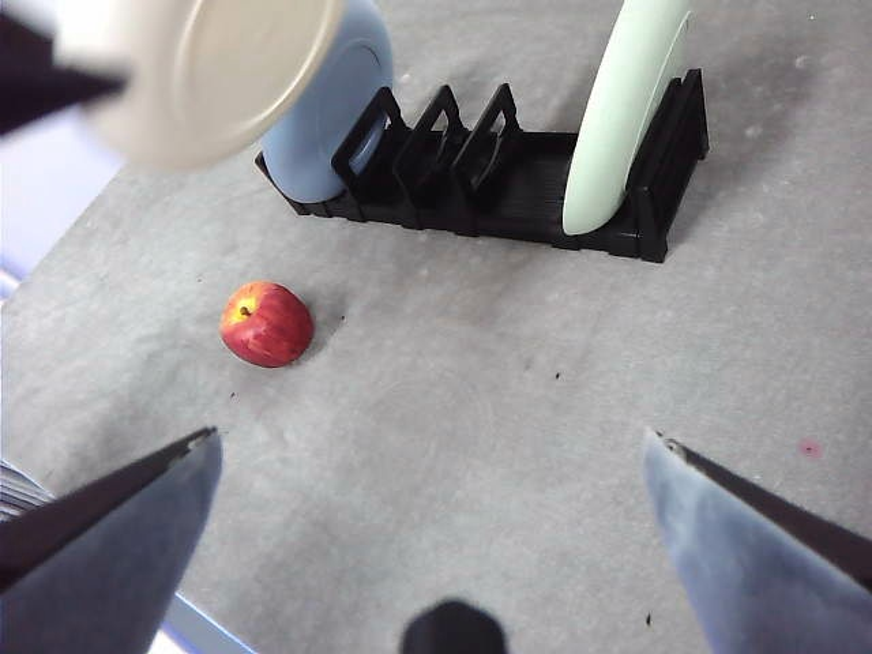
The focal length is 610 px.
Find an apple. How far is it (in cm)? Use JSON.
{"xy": [267, 327], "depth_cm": 50.4}
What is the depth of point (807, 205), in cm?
43.3
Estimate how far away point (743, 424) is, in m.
0.371
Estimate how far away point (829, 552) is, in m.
0.085
